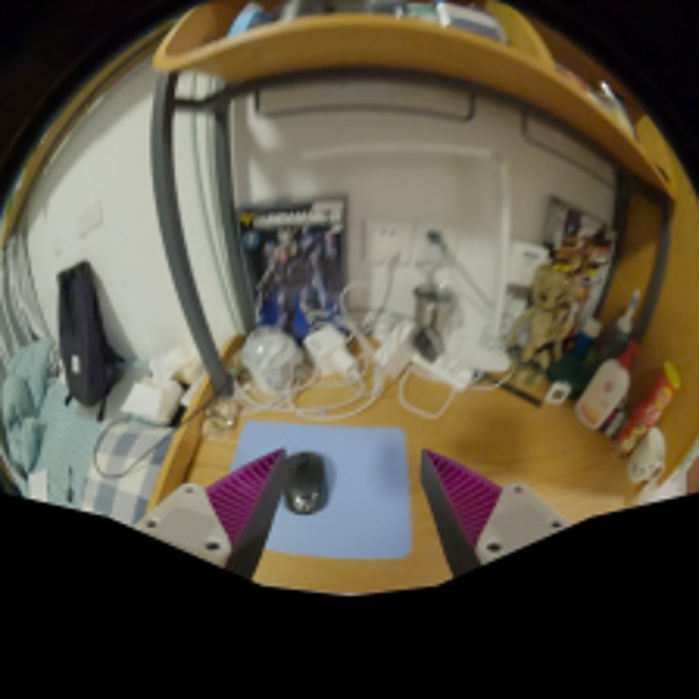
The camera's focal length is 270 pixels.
Camera-to-surface at <404, 482> range, in centimeters? A rough figure will do. Say it as you would aloud.

Thirty-five centimetres

how far behind the surface at <198, 170>, depth-wise, is the surface at <141, 376>, in centimeters? A rough figure will do. Say it as you would aloud.

Thirty-four centimetres

How far is it from the surface at <522, 241> over to the surface at <198, 170>, in centimeters? A rough figure will do. Say it as you would aloud.

Sixty-seven centimetres

how much farther is the surface at <522, 241> compared to the surface at <525, 528>
Report lengths in centimeters. A rough figure will do. Say it as you would aloud.

Thirty-nine centimetres

Could you estimate how far the surface at <263, 410> is from the camera, in centimeters? A rough figure will do. Say it as you would aloud.

Forty-six centimetres

What's the depth of the surface at <282, 173> in this frame, in centimeters? A rough figure will do. Say it as you would aloud.

Forty-two centimetres

The surface at <404, 482> from the surface at <282, 173>, distance, in centimeters? A rough figure will do. Say it as you would aloud.

Fifty-six centimetres

